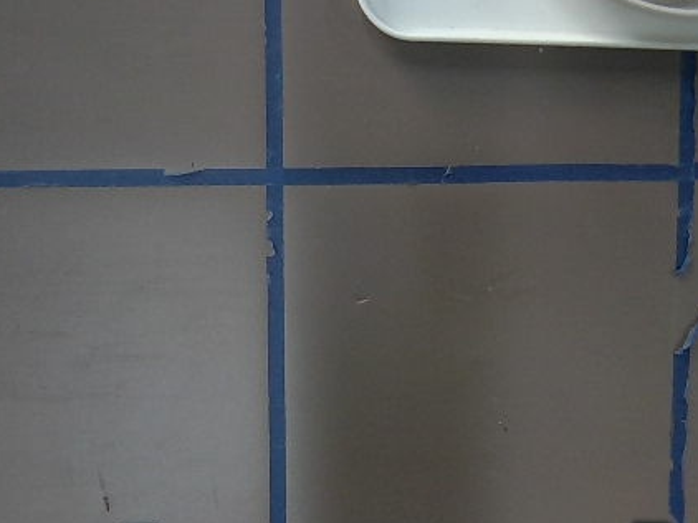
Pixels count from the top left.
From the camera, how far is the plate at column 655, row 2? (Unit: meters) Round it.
0.44

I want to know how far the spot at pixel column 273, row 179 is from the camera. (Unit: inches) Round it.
18

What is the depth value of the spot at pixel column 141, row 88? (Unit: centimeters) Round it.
44

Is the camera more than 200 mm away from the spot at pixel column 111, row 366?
Yep.

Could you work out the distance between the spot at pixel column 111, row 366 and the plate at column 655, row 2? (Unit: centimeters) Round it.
38

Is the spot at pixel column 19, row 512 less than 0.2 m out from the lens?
Nope.

